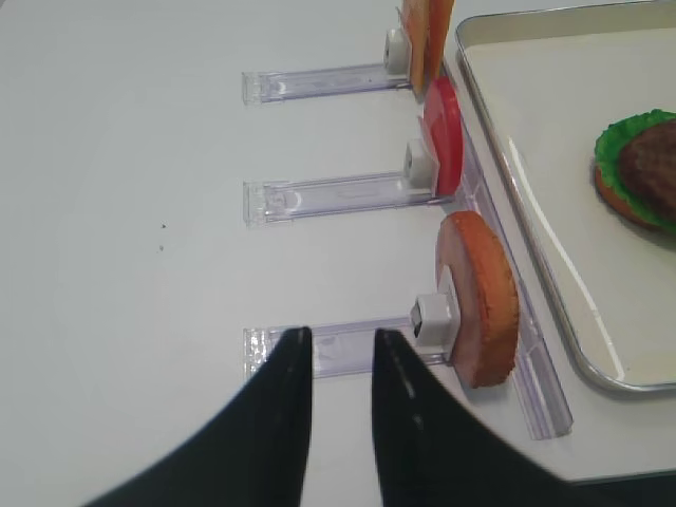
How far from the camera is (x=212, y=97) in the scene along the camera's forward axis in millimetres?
480

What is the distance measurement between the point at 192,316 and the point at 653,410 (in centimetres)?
28.8

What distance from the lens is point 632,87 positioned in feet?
1.505

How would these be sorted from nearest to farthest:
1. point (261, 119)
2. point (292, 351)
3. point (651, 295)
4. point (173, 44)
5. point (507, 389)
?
point (292, 351) → point (507, 389) → point (651, 295) → point (261, 119) → point (173, 44)

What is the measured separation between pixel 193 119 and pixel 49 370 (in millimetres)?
236

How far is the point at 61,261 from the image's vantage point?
1.245 feet

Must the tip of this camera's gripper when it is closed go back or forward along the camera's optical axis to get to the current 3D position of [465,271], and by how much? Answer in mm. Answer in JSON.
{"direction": "forward", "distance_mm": 147}

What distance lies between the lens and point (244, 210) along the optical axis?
0.400m

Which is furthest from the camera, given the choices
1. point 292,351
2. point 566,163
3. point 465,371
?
point 566,163

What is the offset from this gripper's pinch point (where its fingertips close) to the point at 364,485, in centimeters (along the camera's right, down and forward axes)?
(1.3, 11.2, 16.5)

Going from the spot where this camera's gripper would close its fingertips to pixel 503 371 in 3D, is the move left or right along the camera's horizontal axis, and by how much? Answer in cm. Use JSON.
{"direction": "right", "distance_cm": 8.2}

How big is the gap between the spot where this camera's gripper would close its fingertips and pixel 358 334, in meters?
0.218

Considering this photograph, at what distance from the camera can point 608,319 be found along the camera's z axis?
1.101 feet

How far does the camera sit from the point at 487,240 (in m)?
0.265

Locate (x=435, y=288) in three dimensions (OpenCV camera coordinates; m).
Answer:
(0.066, 0.041, 0.355)

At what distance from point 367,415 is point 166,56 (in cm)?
40.1

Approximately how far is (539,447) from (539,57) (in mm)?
354

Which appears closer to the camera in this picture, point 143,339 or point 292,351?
point 292,351

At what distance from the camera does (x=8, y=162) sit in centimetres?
44.1

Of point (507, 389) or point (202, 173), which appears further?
point (202, 173)

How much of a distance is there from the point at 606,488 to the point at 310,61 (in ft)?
1.359

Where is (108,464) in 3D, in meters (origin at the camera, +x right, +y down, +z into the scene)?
(-0.131, 0.133, 0.296)

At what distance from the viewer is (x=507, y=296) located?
0.247m

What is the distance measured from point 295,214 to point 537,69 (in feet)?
0.885

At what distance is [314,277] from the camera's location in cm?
36.3

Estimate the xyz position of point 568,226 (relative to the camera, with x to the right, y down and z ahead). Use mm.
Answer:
(167, -2, 379)

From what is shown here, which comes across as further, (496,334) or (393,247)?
(393,247)
